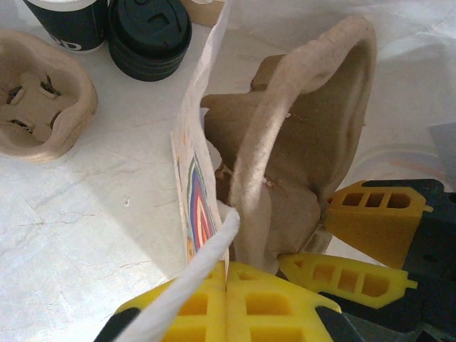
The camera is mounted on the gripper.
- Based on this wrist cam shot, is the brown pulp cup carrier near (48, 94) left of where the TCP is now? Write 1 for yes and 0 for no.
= 1
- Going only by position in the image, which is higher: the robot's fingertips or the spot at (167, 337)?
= the robot's fingertips
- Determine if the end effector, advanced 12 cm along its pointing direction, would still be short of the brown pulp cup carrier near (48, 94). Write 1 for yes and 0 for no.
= 1
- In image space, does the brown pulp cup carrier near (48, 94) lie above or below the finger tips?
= above
